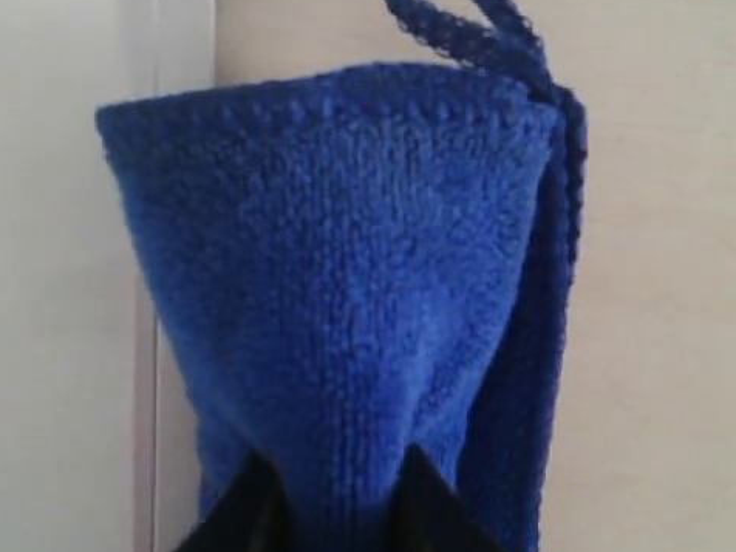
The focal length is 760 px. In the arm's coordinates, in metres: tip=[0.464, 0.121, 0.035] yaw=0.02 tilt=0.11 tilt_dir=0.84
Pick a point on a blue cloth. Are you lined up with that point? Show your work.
Blue cloth: at (353, 235)
Going straight down, the gripper lands at: (336, 495)
Gap right in the picture: about 0.000 m
Gap up in the picture: about 0.045 m
Picture right, in the arm's axes = (cos(yaw), sin(yaw)) = (cos(0.02), sin(0.02)) = (1.000, 0.020)
Picture up, in the arm's axes = (-sin(yaw), cos(yaw)) = (-0.020, 1.000)
Move = gap right * picture right + gap up * picture up = 0.000 * (1.000, 0.020) + 0.045 * (-0.020, 1.000) = (-0.001, 0.045) m
Goal = tip + move = (0.464, 0.121) + (-0.001, 0.045) = (0.463, 0.166) m
Length of the move = sqrt((-0.001)^2 + 0.045^2) = 0.045 m
Lined up (within 0.02 m)? 0.045 >= 0.02, so no
